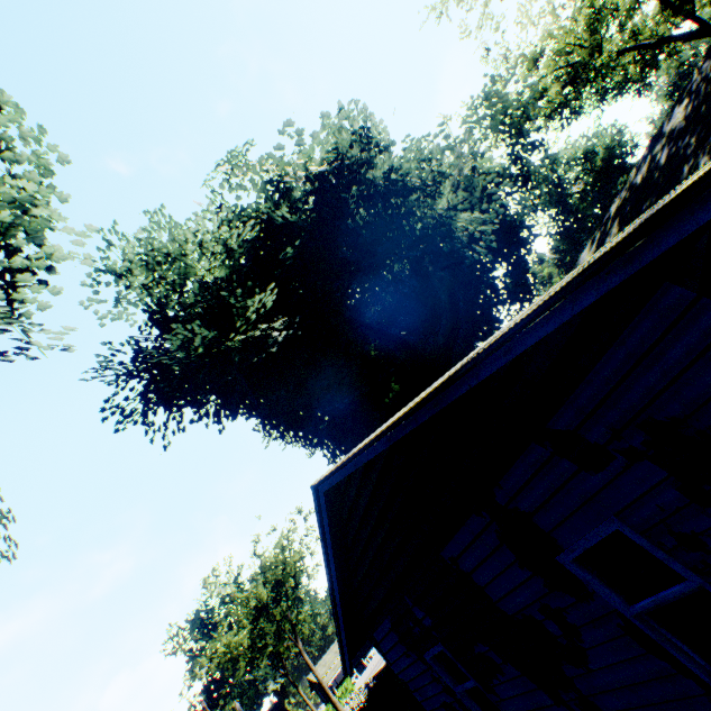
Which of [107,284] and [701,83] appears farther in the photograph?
[107,284]

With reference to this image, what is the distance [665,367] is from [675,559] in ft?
6.18

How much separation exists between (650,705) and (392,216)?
601 inches

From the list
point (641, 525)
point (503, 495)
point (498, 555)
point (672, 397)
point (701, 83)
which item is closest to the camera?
point (672, 397)

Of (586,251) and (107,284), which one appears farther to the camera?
(107,284)

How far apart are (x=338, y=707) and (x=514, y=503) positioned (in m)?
43.9

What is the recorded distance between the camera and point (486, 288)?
2193 centimetres

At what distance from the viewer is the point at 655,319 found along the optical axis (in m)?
2.65

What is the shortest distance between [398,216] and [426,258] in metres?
5.55

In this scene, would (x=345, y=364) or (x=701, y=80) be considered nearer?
(x=701, y=80)

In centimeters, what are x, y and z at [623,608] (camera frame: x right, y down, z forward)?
(282, 265, 376)

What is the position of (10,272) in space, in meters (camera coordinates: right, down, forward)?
(-7.17, -1.74, 7.52)

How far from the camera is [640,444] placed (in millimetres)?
3047

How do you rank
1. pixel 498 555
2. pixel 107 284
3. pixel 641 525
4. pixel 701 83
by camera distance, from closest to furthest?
pixel 641 525
pixel 498 555
pixel 701 83
pixel 107 284

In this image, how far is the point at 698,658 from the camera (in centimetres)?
350

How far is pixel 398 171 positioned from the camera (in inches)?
639

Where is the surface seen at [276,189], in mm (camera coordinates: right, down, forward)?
(-4222, -8988, 19392)

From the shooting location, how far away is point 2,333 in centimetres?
709

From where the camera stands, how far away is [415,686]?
8.17 meters

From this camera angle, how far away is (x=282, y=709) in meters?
24.8

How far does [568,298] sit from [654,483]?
6.39 feet

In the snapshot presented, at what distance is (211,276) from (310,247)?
15.7ft

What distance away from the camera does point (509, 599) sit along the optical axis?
16.1ft
